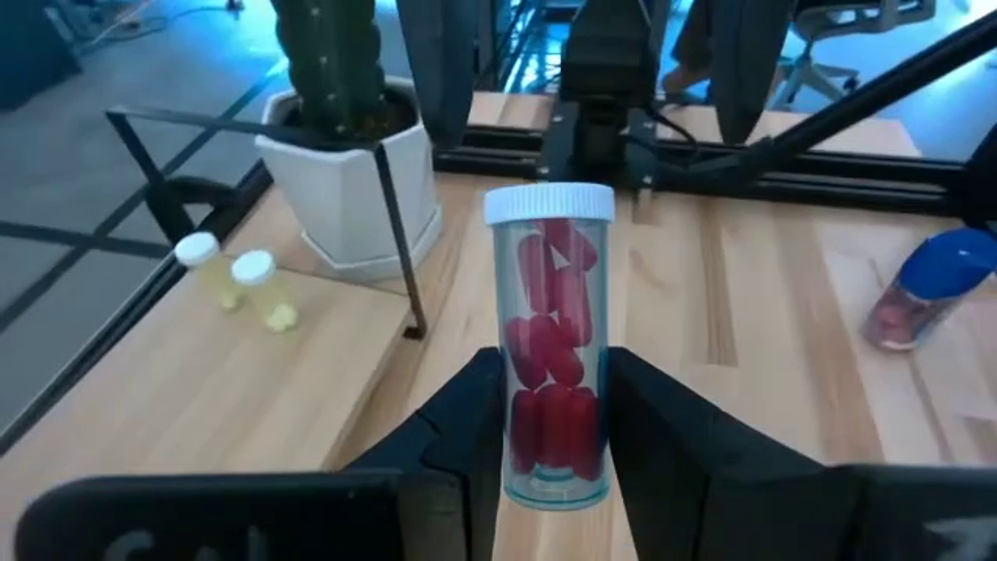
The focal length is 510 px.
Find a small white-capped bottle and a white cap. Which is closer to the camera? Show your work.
Small white-capped bottle: at (198, 256), depth ≈ 35.0 cm
White cap: at (535, 201), depth ≈ 9.2 cm
Comparison: 9.2 < 35.0
Closer to the camera: white cap
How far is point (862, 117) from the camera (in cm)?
43.9
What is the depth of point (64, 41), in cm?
268.2
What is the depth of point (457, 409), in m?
0.076
